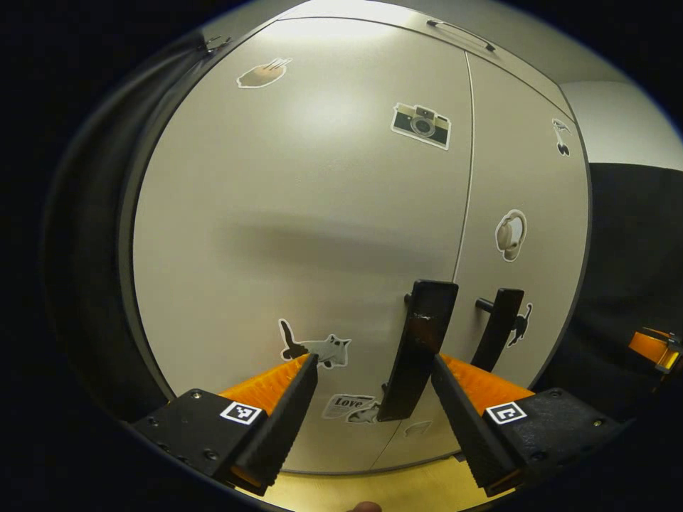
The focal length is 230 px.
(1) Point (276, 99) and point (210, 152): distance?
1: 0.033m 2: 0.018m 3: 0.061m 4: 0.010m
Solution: 3: 0.061m
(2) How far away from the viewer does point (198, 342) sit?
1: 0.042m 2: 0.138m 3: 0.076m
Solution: 2: 0.138m
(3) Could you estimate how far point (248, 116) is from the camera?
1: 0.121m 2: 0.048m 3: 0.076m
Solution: 1: 0.121m
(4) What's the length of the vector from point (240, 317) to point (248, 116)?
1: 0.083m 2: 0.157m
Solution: 2: 0.157m
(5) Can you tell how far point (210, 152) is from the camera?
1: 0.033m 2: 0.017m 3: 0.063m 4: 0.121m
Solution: 4: 0.121m
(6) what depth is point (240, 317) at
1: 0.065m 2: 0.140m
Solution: 2: 0.140m
